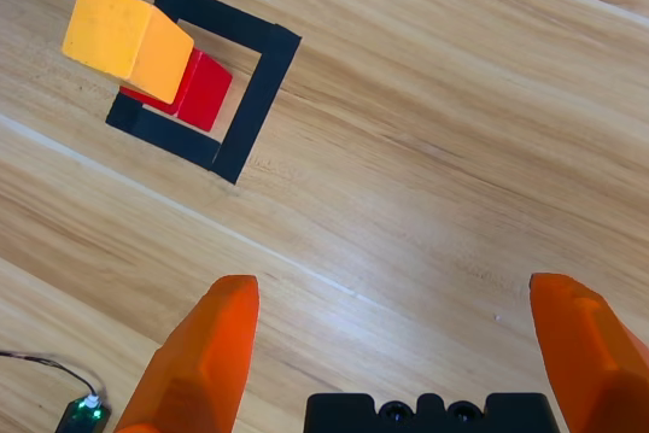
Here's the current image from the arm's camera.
Sliding the camera sideways to centre the yellow cube at (120, 36), which way should it move, left or right?
A: right
B: left
B
Would taping a card over the right half of the image leave the yellow cube at (120, 36) mostly uncovered?
A: yes
B: no
A
